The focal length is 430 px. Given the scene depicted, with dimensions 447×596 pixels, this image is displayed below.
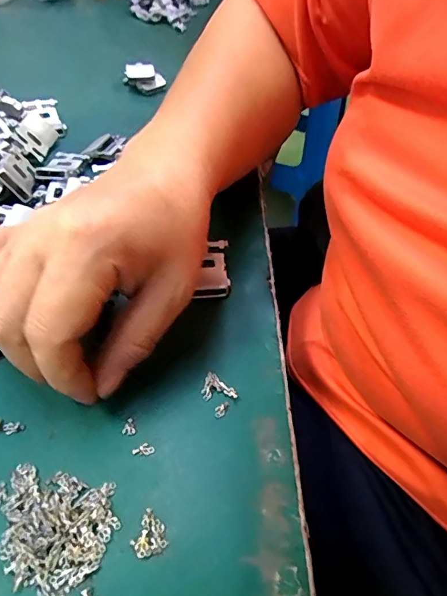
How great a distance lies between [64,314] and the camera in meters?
0.158

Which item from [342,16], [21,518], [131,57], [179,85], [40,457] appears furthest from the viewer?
[131,57]

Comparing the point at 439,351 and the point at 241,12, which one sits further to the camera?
the point at 241,12

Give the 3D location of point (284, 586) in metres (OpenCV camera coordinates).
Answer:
(0.023, 0.110, 0.156)

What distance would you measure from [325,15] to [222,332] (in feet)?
0.604

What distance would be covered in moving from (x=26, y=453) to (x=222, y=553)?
9.5 cm

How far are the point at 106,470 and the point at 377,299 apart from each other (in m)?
0.149

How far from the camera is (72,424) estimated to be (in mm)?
198

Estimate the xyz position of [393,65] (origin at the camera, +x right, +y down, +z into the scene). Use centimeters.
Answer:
(7.5, -10.1, 19.3)

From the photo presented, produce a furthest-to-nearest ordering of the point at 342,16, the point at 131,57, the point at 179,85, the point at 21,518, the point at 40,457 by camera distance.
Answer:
the point at 131,57
the point at 179,85
the point at 342,16
the point at 40,457
the point at 21,518

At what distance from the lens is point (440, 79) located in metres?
0.176

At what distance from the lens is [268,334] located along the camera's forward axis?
0.771 feet

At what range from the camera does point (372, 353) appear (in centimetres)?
23.5

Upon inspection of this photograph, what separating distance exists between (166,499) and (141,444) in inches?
1.06

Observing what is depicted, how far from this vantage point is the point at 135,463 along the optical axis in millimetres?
185

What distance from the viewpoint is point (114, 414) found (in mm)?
202

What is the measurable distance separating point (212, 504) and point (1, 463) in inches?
3.68

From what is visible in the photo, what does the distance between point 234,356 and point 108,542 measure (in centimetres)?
10.2

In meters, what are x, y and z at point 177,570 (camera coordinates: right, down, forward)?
(-0.018, 0.105, 0.160)

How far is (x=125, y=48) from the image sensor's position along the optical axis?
1.534 ft

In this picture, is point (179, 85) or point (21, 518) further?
point (179, 85)

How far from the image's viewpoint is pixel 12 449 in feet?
0.620

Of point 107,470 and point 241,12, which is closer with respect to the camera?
point 107,470
